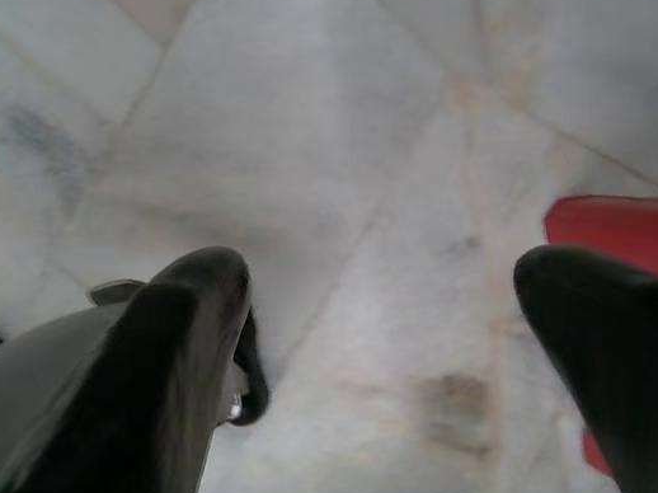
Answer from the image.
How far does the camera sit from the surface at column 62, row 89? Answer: 609 mm
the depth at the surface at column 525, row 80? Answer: 628 mm
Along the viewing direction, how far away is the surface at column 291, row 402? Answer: 649 mm
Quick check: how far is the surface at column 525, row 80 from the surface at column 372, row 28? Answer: 198 mm
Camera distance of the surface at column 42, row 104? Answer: 610 mm
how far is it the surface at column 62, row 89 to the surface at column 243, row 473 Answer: 522 mm
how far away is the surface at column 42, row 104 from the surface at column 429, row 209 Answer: 490 mm
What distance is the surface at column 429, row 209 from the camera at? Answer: 637 mm
